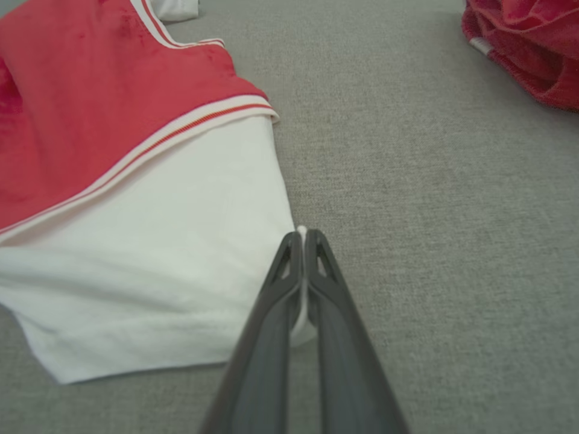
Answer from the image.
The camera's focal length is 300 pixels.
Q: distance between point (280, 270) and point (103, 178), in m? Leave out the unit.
0.105

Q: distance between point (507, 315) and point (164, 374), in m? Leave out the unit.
0.123

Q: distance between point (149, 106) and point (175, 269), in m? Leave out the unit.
0.100

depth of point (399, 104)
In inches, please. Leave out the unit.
6.6

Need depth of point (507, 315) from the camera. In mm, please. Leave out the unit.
104

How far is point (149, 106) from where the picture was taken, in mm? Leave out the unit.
162

